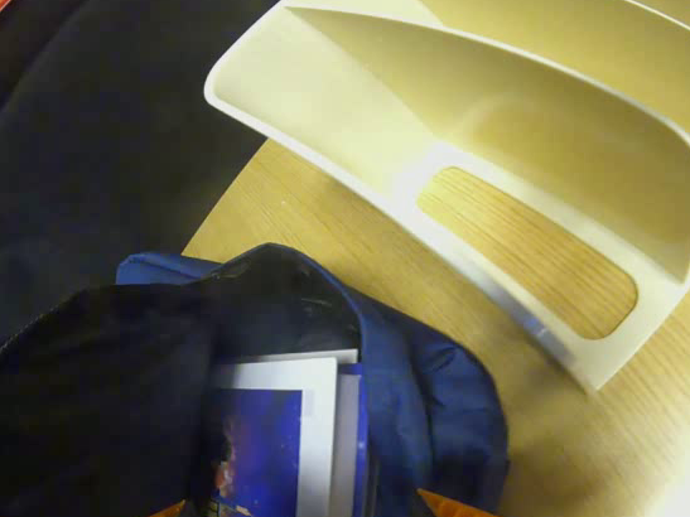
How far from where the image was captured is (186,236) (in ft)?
1.627

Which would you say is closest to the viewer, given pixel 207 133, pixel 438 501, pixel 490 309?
pixel 438 501

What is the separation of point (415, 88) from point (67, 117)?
324 millimetres

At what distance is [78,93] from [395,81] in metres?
0.295

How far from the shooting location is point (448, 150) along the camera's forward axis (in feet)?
0.986

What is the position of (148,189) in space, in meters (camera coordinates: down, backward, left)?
(-0.100, -0.427, 0.222)

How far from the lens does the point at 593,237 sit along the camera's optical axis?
219 mm

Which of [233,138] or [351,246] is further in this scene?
[233,138]

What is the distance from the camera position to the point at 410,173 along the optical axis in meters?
0.303

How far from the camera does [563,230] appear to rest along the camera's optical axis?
23.2 cm

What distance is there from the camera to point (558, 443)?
0.672 ft

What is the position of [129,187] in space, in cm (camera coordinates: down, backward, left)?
(-10.3, -40.9, 23.7)

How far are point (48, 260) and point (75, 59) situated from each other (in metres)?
0.260

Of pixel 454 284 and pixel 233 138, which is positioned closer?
pixel 454 284

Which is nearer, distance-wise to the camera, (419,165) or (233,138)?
(419,165)

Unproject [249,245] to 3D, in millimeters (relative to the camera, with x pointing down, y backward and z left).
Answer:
(-18, -434, 103)

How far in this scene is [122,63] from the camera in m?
0.313

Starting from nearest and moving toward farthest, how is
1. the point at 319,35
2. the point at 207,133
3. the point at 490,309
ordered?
1. the point at 319,35
2. the point at 490,309
3. the point at 207,133

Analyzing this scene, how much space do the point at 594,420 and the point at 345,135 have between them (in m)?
0.257

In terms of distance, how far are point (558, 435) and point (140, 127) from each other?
483mm

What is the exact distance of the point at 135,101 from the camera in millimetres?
354

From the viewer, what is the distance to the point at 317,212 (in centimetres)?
38.8

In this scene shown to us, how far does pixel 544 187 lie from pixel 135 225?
1.391 feet
